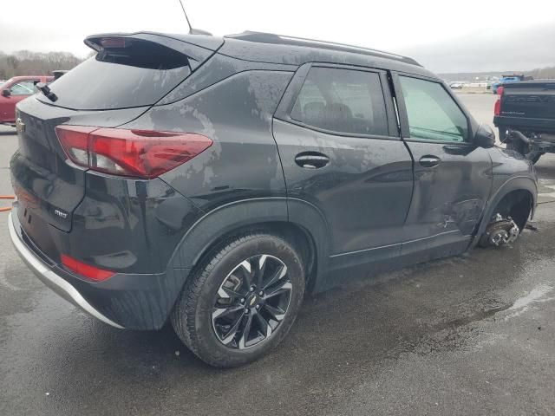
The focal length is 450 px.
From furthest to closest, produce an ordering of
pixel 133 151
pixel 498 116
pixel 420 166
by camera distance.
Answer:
pixel 498 116
pixel 420 166
pixel 133 151

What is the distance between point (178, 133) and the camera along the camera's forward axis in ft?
6.93

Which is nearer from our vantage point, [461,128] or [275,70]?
[275,70]

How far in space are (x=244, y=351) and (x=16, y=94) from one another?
13.9 metres

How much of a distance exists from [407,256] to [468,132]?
1.14m

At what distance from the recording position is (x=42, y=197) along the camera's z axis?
231 cm

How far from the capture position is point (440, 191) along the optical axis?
3.33 m

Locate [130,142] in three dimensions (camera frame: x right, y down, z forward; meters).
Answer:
(-0.65, -0.29, 2.01)

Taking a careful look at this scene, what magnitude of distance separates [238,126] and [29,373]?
1755 mm

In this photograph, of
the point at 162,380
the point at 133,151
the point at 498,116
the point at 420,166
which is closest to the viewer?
the point at 133,151

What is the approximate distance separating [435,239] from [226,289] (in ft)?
6.17

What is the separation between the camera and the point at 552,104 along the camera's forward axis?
7715mm

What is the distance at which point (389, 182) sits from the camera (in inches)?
116

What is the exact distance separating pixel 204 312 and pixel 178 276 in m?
0.26

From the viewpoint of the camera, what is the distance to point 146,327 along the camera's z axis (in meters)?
2.27

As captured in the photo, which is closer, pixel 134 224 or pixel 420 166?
pixel 134 224

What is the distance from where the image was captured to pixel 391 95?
3072mm

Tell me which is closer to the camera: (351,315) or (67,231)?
(67,231)

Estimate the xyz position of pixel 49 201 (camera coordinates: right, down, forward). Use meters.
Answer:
(-1.13, -0.03, 2.25)

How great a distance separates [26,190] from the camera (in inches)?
97.1

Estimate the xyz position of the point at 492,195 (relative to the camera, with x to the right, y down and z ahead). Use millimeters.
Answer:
(1828, -107, 3859)

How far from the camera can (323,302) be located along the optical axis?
11.2 ft

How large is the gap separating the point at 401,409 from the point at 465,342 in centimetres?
87
